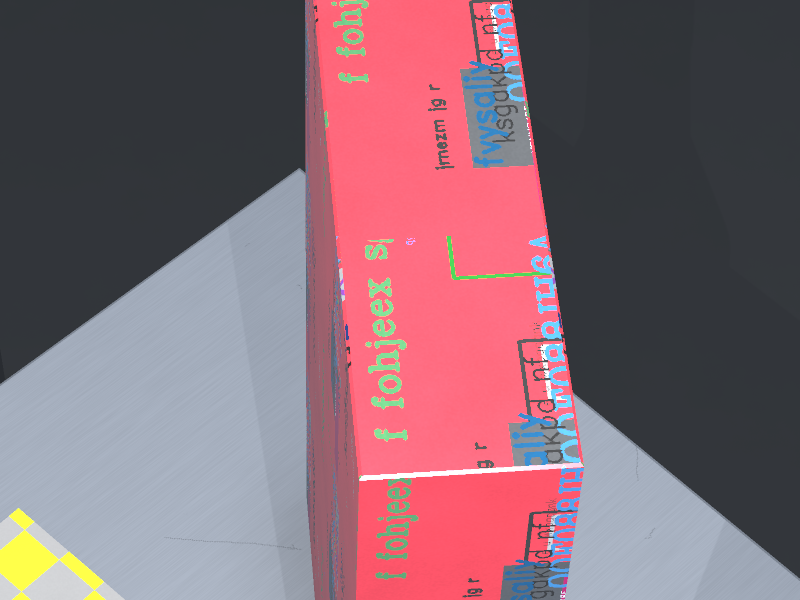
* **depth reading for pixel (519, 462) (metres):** 0.6
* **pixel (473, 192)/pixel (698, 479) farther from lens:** pixel (698, 479)
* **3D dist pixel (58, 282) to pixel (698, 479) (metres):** 0.5
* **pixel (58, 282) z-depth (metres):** 2.1
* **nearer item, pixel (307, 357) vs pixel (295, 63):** pixel (307, 357)
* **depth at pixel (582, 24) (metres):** 2.3
